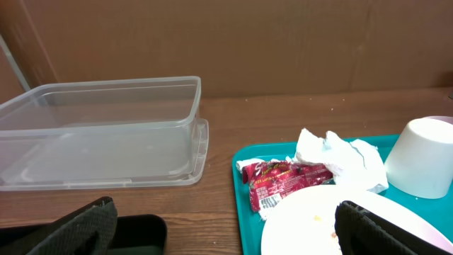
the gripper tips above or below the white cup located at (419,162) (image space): below
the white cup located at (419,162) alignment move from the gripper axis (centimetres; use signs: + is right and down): 23.7, 8.9
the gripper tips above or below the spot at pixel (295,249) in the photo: above
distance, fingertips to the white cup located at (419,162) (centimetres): 30.2
